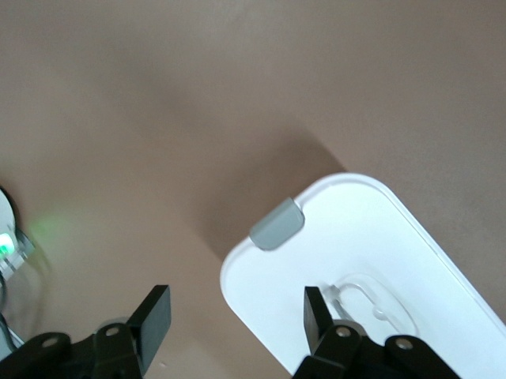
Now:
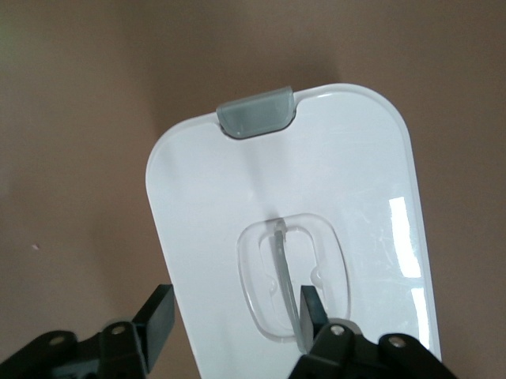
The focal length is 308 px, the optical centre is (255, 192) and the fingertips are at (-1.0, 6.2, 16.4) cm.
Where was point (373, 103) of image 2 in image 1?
[356, 185]
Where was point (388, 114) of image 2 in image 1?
[371, 186]
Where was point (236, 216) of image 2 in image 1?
[299, 299]
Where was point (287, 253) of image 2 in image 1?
[348, 307]
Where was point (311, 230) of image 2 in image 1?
[357, 282]
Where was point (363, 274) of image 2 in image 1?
[411, 297]
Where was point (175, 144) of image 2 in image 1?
[235, 273]
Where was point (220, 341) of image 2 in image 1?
out of view
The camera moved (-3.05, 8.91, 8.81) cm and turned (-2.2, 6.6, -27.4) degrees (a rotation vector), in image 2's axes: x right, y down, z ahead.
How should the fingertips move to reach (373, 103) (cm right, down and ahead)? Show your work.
Match in image 1: (356, 185)
Lens distortion: small
Without the rotation = (356, 185) rotated by (2.2, -6.6, 27.4) degrees = (314, 212)
Disparity in y = 212 - 103 = 109 px
Pixels from centre = 212 - 192 = 20 px
Depth = (focal length × move down - pixels from centre × move ahead) / disparity = (308 × 8.91 - 20 × 8.81) / 109 = (2744.28 - 176.2) / 109 = 2568.08 / 109 = 23.6 cm
Right of the camera = (x - centre x) × depth / focal length = (373 - 255) × 23.6 / 308 = 9.0 cm
Down from the camera = (y - centre y) × depth / focal length = (103 - 192) × 23.6 / 308 = -6.8 cm
Offset = (right, down, depth) - fingertips = (9.0, -6.8, 23.6) - (-1.0, 6.2, 16.4) = (10.0, -13.0, 7.2) cm
Between the fingers? no
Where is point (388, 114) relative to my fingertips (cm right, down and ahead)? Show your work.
Match in image 1: (371, 186)
Lens distortion: small
Without the rotation = (371, 186) rotated by (2.2, -6.6, 27.4) degrees = (326, 219)
Disparity in y = 219 - 114 = 105 px
Pixels from centre = 219 - 192 = 27 px
Depth = (focal length × move down - pixels from centre × move ahead) / disparity = (308 × 8.91 - 27 × 8.81) / 105 = (2744.28 - 237.87) / 105 = 2506.41 / 105 = 23.9 cm
Right of the camera = (x - centre x) × depth / focal length = (388 - 255) × 23.9 / 308 = 10.3 cm
Down from the camera = (y - centre y) × depth / focal length = (114 - 192) × 23.9 / 308 = -6.1 cm
Offset = (right, down, depth) - fingertips = (10.3, -6.1, 23.9) - (-1.0, 6.2, 16.4) = (11.3, -12.3, 7.5) cm
Between the fingers? no
